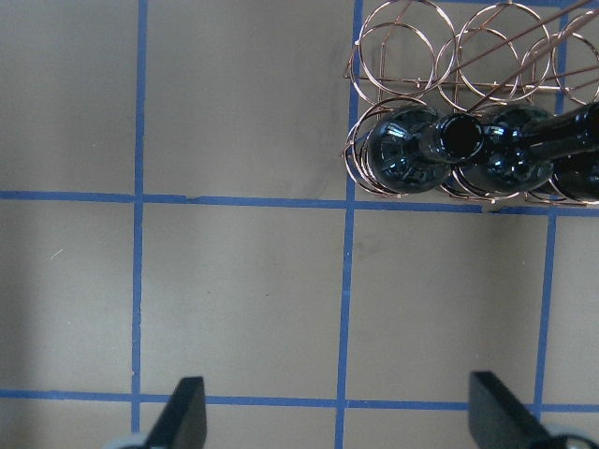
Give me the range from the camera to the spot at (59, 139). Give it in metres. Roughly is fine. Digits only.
0.49
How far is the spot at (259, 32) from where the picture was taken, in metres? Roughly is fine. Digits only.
0.49
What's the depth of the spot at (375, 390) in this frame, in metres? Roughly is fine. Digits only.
0.52
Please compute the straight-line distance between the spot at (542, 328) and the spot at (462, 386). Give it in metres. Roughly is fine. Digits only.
0.12
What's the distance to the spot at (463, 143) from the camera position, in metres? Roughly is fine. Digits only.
0.25
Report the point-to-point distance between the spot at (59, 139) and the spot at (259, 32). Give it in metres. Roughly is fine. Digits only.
0.26
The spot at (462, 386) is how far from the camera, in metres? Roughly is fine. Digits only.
0.52
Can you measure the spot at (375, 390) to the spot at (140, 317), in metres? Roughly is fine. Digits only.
0.29
